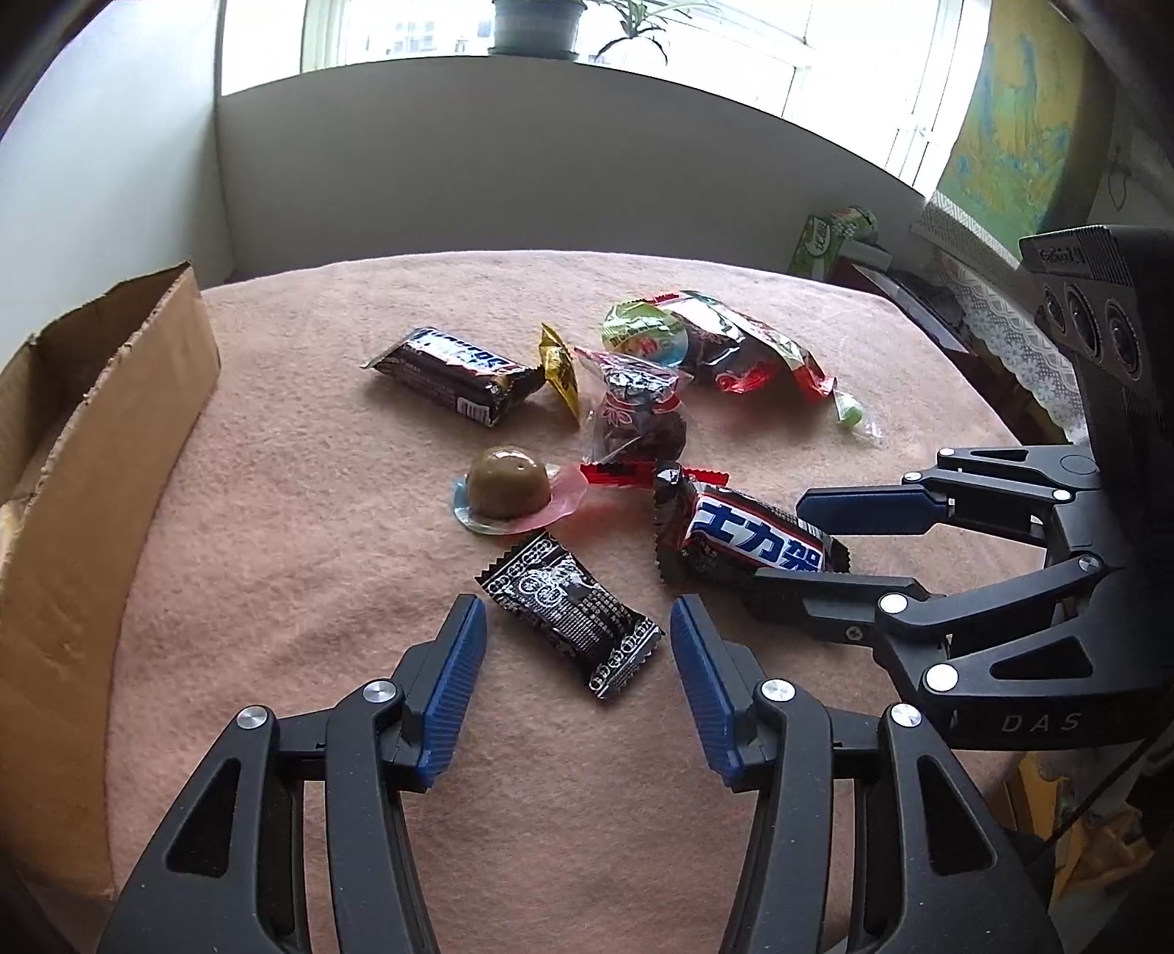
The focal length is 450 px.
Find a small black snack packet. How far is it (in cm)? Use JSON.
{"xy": [536, 581], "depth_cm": 12.4}
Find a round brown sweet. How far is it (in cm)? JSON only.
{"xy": [507, 485], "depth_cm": 14.0}
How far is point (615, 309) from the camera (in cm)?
22.2
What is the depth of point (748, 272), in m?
0.348
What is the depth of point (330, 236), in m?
0.557
